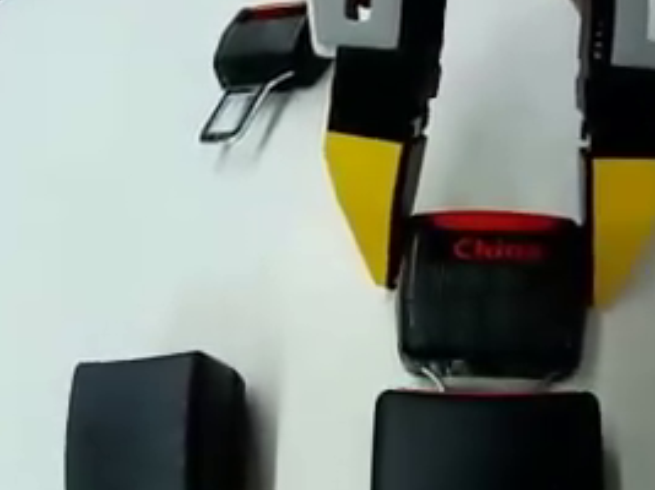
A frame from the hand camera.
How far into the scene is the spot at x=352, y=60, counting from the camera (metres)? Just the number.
0.123
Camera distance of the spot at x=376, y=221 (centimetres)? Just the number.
14.3
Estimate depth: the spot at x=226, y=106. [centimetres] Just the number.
23.8
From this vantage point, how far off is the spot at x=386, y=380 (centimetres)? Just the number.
15.1
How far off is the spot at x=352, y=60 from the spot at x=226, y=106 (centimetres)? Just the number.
12.8
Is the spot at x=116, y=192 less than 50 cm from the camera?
yes
